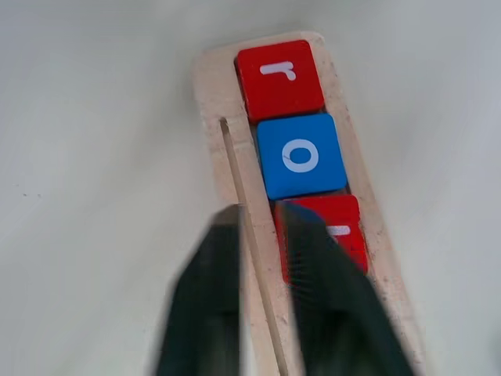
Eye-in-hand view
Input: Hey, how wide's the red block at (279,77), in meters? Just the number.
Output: 0.031
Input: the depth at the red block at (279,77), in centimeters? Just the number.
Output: 12.7
